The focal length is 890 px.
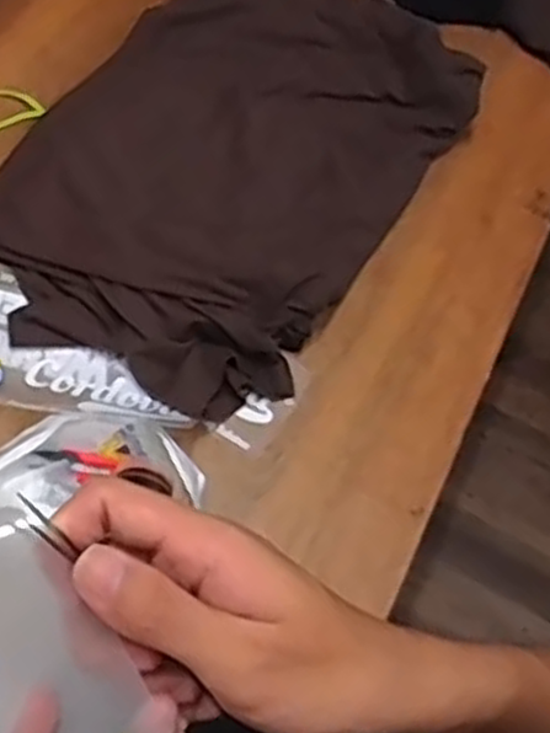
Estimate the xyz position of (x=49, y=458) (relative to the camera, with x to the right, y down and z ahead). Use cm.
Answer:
(-20.1, 8.2, 79.1)

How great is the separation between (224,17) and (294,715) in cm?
91.6

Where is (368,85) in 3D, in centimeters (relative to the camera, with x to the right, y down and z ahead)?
(10.4, -31.5, 100.1)

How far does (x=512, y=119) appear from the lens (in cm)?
102.1

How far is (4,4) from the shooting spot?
1025 mm

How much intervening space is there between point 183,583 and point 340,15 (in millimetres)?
892

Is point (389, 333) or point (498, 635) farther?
point (498, 635)

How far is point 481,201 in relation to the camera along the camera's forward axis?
3.270ft

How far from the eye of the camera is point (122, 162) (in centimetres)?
90.9

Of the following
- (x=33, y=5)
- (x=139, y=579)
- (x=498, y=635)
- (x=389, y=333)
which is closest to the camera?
(x=139, y=579)

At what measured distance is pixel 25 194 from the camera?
2.812 feet

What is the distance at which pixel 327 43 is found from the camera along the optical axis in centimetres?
102.9

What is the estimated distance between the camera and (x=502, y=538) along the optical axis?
1.688 m

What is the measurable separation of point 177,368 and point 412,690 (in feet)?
1.872

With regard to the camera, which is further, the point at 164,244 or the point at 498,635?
the point at 498,635

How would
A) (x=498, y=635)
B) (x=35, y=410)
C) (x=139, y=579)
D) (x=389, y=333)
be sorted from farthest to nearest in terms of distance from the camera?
(x=498, y=635) → (x=389, y=333) → (x=35, y=410) → (x=139, y=579)

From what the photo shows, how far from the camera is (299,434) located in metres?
0.851

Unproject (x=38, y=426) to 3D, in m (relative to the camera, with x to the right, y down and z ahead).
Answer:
(-0.210, 0.053, 0.787)

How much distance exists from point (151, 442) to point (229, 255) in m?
0.205

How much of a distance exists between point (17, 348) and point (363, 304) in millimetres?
349

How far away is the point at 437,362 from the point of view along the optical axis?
3.009 feet

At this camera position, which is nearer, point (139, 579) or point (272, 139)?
point (139, 579)

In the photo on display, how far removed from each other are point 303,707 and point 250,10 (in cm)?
92.4
